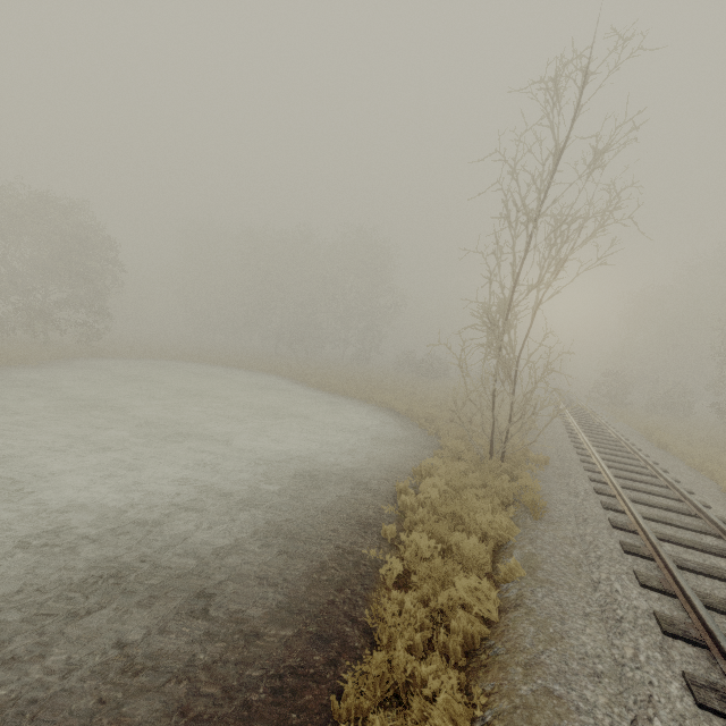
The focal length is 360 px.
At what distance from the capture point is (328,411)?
18516mm

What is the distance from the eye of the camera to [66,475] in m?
8.27

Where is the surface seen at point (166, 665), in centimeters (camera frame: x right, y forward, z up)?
(-216, 399, -332)

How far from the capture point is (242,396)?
65.4ft

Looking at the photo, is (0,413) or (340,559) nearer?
(340,559)

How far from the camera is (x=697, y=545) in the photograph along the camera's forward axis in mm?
6574

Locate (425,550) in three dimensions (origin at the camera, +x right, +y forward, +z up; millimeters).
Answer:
(1037, 5977, -3091)

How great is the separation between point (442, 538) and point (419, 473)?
368 centimetres

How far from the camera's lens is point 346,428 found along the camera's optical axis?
50.7 feet

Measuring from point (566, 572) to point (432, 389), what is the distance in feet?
76.3

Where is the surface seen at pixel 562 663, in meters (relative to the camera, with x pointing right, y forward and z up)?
(2.14, 3.90, -3.23)

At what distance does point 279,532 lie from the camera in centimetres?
685

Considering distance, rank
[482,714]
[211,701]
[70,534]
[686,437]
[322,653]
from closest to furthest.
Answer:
1. [482,714]
2. [211,701]
3. [322,653]
4. [70,534]
5. [686,437]

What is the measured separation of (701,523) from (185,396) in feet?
63.6

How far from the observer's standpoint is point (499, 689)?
370 cm

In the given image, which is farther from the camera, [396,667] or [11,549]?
[11,549]

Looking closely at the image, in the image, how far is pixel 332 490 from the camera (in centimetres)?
898

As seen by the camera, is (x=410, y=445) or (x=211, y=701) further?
(x=410, y=445)

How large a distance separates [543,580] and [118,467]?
31.1 ft

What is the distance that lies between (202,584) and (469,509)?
5339mm

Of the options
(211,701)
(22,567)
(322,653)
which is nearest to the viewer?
(211,701)
